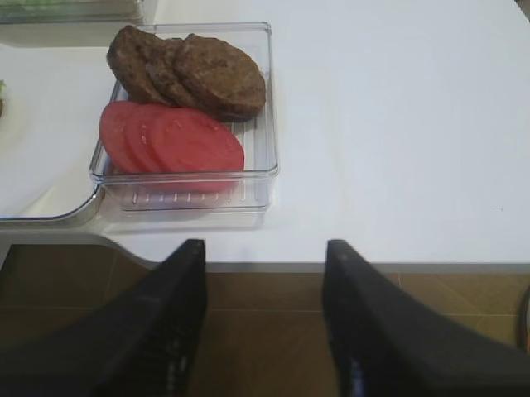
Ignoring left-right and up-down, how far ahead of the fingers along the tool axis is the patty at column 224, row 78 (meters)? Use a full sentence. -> In the gripper's forward direction, the gap from the tips to the patty at column 224, row 78 measures 0.269 m.
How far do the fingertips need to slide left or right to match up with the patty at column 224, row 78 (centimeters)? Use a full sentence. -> The left/right displacement of the patty at column 224, row 78 relative to the tool tip is 3.7 cm left.
